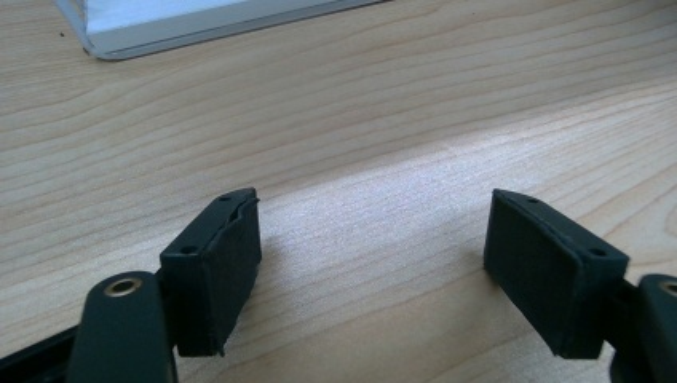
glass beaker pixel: Not visible.
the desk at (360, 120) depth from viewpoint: 13.2 centimetres.
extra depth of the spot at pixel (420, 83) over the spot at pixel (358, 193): 2.6 centimetres.
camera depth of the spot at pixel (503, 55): 15.1 centimetres.
